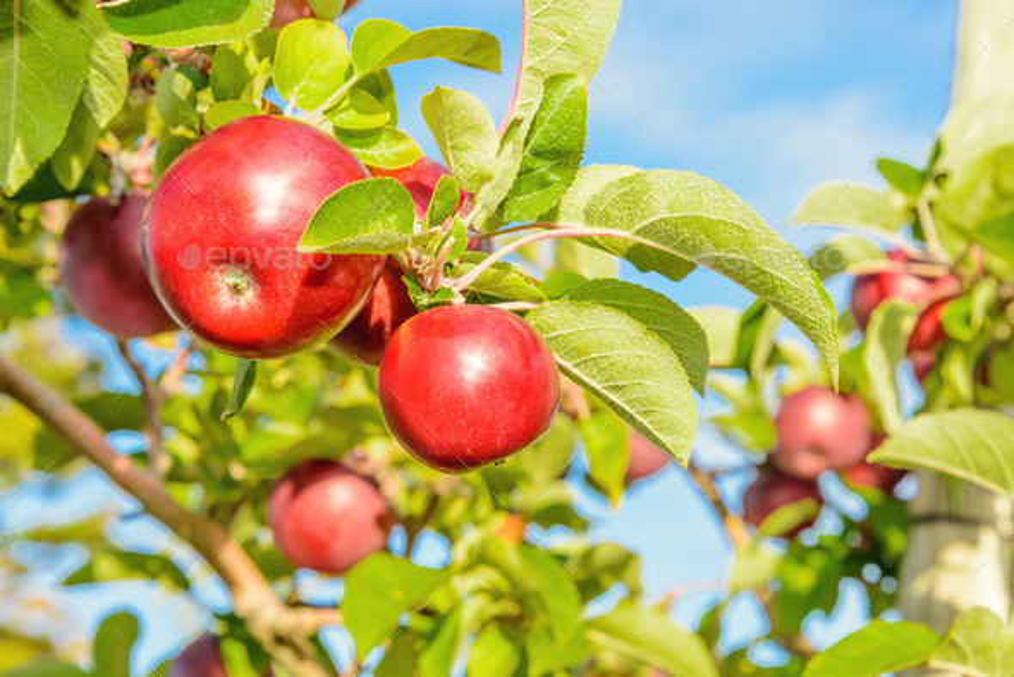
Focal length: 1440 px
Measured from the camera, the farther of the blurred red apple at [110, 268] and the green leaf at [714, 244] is the blurred red apple.
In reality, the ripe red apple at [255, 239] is 73 millimeters wide.
